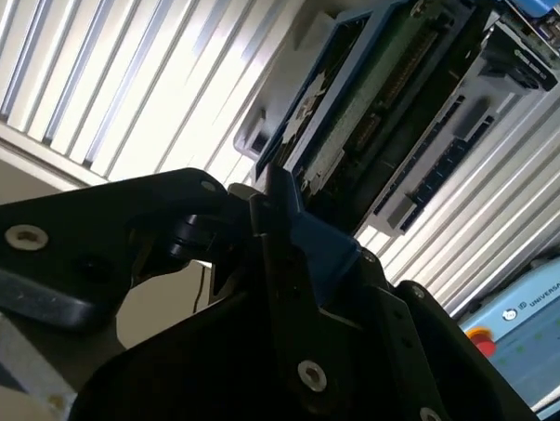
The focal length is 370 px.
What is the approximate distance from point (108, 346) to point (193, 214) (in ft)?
0.140

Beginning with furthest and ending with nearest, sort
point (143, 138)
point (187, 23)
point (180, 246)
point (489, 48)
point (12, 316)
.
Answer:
point (143, 138)
point (187, 23)
point (489, 48)
point (180, 246)
point (12, 316)

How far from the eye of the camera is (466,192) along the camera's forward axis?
0.393 meters

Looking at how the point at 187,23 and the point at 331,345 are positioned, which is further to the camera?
the point at 187,23

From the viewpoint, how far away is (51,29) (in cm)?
31.2

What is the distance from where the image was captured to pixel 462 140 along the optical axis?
0.347m

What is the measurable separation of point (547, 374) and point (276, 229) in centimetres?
55.2

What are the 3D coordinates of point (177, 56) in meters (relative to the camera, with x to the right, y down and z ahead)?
(-0.090, -0.136, 0.324)

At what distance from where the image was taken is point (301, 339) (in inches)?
2.75

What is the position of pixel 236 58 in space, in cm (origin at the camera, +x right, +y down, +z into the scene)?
(-3.9, -13.5, 32.7)

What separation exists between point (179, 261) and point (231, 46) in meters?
0.271

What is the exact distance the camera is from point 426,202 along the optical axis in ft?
1.178

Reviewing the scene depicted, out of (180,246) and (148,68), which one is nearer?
(180,246)

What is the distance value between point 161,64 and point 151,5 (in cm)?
4.7

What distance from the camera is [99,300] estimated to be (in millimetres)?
64

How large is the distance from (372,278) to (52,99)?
1.132 ft

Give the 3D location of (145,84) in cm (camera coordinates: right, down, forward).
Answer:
(-12.1, -11.4, 33.2)

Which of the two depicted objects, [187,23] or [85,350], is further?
[187,23]

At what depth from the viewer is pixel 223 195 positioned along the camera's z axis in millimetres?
110

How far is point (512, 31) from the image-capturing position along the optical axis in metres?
0.258

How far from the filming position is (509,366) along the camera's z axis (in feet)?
1.521

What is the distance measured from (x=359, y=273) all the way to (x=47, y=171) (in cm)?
35.7

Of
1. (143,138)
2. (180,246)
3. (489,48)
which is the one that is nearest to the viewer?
(180,246)
